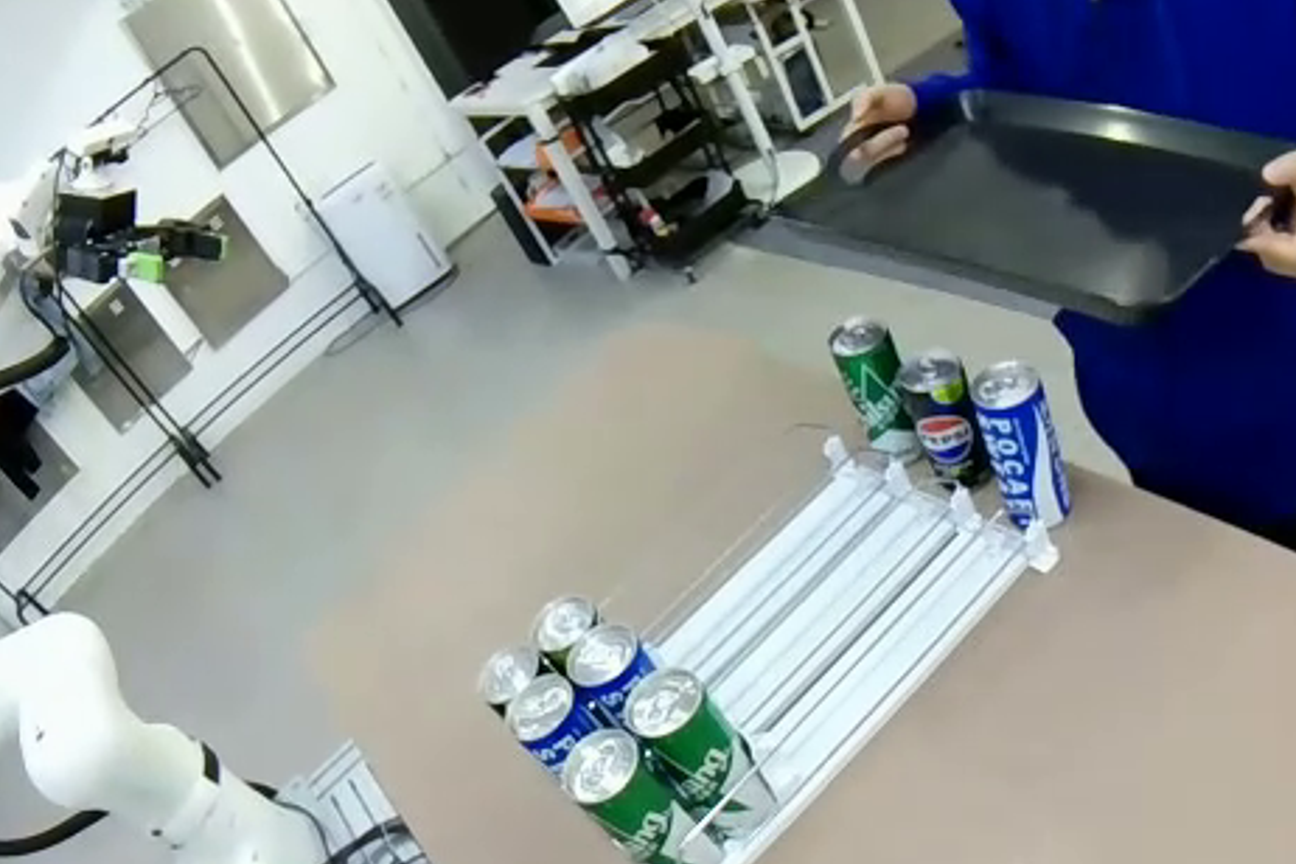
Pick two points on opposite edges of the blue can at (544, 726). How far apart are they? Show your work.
Real size ≈ 4.6 cm
Edges: (525, 746), (574, 697)
Size in pixels = sqrt((574 - 525)^2 + (746 - 697)^2) = 69 px
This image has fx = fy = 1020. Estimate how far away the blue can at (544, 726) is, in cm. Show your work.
Depth = focal length * real size / size in pixels = 1020 * 4.6 / 69 = 68.0 cm
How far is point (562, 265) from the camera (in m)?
3.68
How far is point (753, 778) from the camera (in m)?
0.68
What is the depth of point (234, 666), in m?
2.82
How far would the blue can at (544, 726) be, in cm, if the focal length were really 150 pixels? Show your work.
Depth = focal length * real size / size in pixels = 150 * 4.6 / 69 = 10.0 cm
